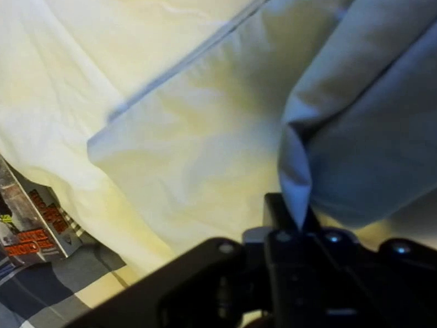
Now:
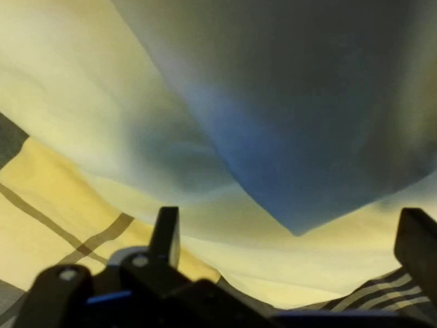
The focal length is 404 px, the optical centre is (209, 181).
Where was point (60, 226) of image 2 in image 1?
hidden
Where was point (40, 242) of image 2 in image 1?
hidden
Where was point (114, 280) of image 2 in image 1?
on the gripper
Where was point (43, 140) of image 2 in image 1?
hidden
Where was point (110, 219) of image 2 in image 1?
hidden
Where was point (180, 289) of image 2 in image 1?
on the gripper
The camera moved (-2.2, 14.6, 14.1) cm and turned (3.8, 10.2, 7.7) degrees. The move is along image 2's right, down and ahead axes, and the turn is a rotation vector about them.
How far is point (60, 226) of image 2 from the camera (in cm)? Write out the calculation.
Same point in image 1: hidden, so can't triangulate
Estimated depth ≈ 28.2 cm
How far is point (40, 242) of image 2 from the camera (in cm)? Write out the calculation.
Same point in image 1: hidden, so can't triangulate
Estimated depth ≈ 29.4 cm
